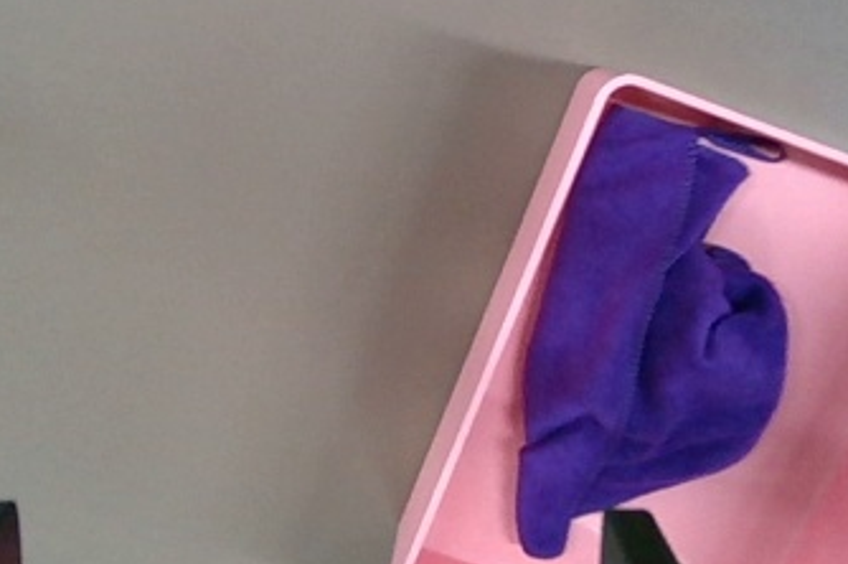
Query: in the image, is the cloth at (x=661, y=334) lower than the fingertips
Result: no
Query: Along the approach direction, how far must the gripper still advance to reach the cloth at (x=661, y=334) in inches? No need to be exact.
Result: 13
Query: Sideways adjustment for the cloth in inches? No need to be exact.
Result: right 6
